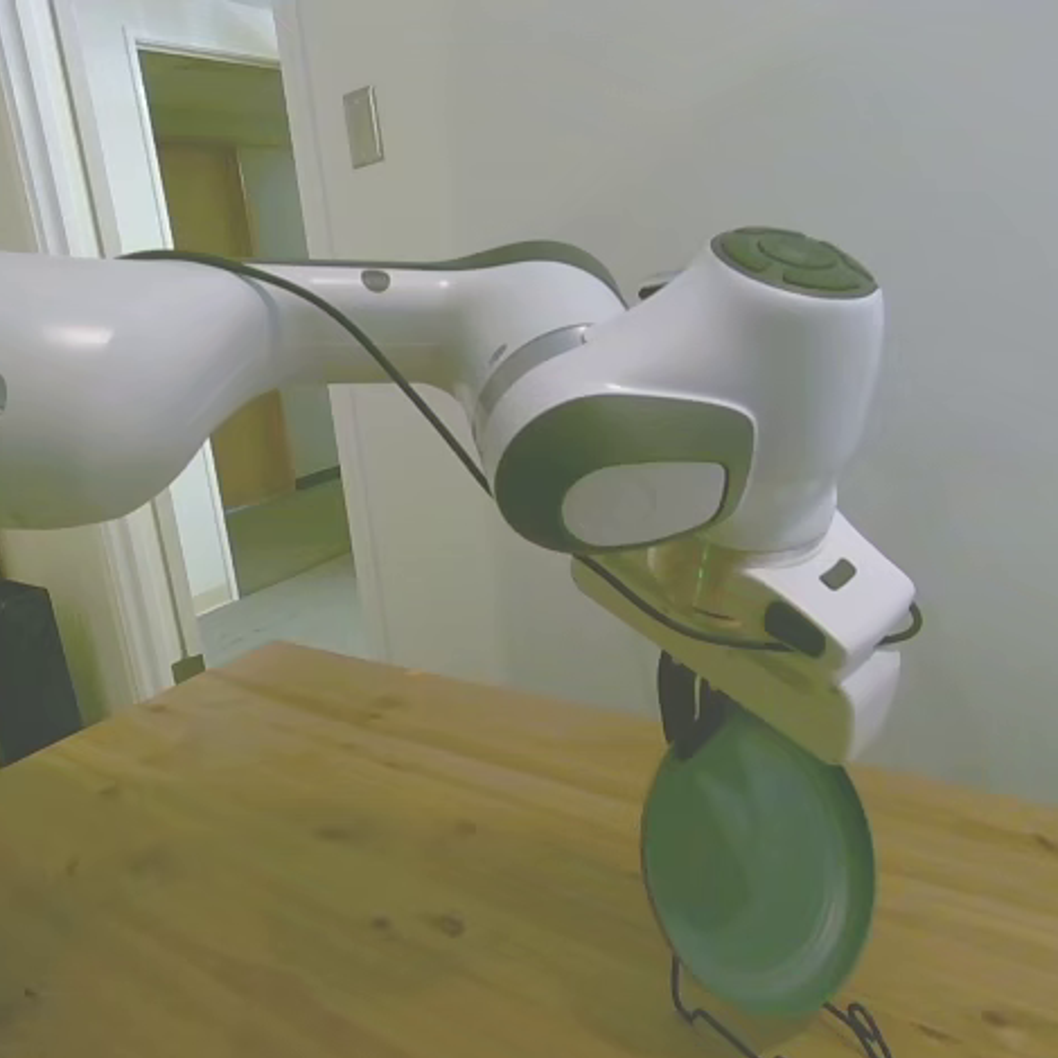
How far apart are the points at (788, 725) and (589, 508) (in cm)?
20.0
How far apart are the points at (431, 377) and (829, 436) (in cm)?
19.4
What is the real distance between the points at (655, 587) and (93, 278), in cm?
34.4
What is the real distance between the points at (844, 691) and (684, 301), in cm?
20.5
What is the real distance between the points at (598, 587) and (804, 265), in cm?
25.0
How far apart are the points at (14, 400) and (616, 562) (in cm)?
35.2
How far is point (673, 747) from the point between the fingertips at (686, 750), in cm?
1.4
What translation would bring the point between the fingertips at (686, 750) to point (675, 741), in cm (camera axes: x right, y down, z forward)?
-1.2, -0.9, -1.3
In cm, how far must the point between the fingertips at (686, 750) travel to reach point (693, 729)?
4.1
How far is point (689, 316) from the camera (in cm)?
35.5
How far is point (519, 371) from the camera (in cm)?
38.0
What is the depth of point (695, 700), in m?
0.540
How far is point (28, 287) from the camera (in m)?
0.312
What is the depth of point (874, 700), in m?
0.427
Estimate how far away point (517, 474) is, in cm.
36.9
